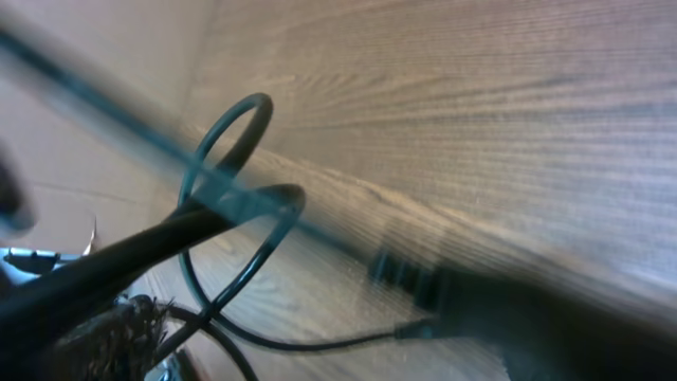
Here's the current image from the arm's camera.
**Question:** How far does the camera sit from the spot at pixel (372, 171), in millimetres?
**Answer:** roughly 365 mm

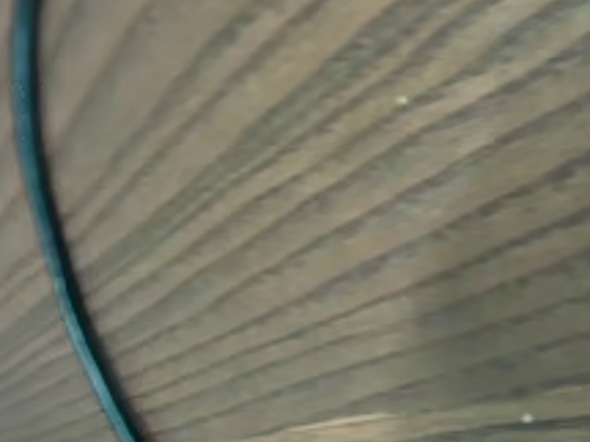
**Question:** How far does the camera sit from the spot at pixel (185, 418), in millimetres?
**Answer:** roughly 222 mm

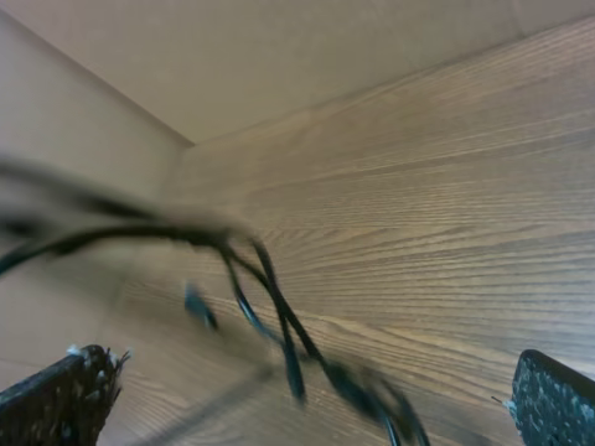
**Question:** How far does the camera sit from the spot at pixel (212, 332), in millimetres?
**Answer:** roughly 653 mm

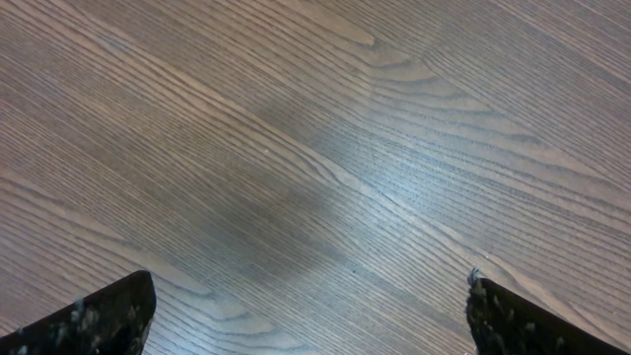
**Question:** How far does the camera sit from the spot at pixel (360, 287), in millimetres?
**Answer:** roughly 302 mm

